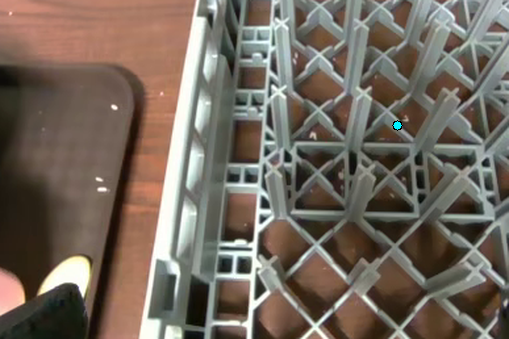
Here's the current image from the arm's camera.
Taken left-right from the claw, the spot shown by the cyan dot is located 8.4 centimetres right.
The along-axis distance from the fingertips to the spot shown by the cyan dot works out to 24.0 centimetres.
